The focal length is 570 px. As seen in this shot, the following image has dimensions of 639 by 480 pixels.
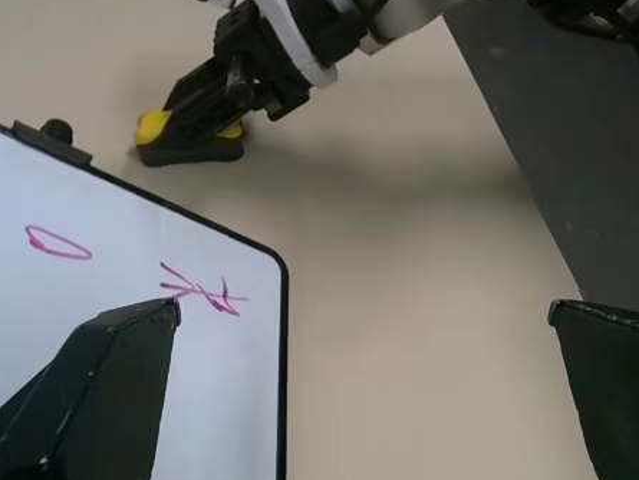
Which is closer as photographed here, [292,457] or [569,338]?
[569,338]

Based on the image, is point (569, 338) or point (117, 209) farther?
point (117, 209)

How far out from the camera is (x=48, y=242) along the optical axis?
0.192 m

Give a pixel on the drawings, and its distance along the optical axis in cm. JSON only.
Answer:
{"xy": [203, 292], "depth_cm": 22.6}

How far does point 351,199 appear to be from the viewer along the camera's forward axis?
1.080 ft

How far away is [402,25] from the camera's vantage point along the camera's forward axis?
0.988 feet

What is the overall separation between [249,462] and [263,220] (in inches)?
5.95

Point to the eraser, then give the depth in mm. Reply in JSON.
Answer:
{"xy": [184, 154], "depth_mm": 343}

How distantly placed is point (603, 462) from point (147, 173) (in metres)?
0.305

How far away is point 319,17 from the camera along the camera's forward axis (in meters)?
0.292

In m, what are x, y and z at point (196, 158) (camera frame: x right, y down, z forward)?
(-0.075, -0.049, 0.347)

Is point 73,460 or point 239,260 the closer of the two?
point 73,460

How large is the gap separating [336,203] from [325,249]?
0.035m

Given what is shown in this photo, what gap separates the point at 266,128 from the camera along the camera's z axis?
367 mm

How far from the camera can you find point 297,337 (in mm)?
270

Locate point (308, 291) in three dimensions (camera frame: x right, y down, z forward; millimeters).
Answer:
(-6, 26, 287)

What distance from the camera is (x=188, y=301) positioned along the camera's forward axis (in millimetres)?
218

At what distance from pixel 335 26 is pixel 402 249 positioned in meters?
0.120

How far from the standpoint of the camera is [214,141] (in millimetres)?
346
